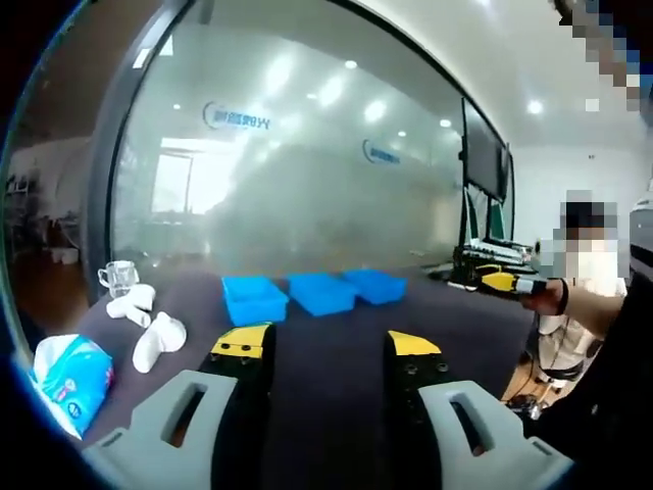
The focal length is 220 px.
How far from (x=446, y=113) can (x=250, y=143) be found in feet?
4.586

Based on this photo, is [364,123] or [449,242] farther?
[449,242]

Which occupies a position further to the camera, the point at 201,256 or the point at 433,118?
the point at 433,118

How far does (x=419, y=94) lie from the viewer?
3.429 ft

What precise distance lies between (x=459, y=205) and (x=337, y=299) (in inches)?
53.51

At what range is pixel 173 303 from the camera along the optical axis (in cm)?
39.3

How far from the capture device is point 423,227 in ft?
3.776

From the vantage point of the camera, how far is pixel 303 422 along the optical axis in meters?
0.169

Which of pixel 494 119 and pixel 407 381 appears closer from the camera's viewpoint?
pixel 407 381

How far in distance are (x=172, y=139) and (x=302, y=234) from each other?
0.562 meters

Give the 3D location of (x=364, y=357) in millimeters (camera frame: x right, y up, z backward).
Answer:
(54, -195, -311)

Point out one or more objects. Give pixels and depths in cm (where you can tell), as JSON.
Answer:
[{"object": "monitor", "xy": [484, 153], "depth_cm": 78.0}, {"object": "blue-white tissue packet", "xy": [70, 376]}, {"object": "glass cup", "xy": [119, 276]}, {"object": "dark table", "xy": [327, 407], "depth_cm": 19.6}, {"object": "frosted glass wall", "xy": [305, 174]}]

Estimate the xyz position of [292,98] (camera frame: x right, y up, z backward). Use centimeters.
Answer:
(-14.6, 51.4, -66.4)

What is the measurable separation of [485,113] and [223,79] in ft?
8.210

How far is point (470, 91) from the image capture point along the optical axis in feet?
4.596

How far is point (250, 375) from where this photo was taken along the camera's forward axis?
2.50 inches

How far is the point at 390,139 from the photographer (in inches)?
36.97

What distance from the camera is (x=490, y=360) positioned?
0.257 m
